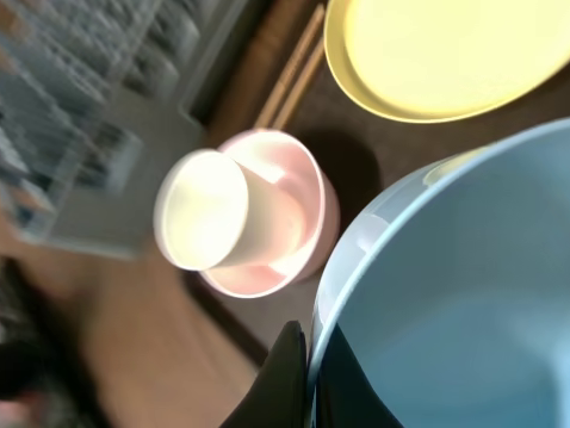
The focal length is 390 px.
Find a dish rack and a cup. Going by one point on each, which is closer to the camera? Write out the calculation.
Dish rack: pixel (148, 62), depth ≈ 32.0 cm
Cup: pixel (228, 218), depth ≈ 22.9 cm
Comparison: 22.9 < 32.0
Closer: cup
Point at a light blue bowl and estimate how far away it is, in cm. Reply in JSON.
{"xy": [503, 291], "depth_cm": 13.4}
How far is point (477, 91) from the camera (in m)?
0.249
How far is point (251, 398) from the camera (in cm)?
6.3
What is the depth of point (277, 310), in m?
0.301
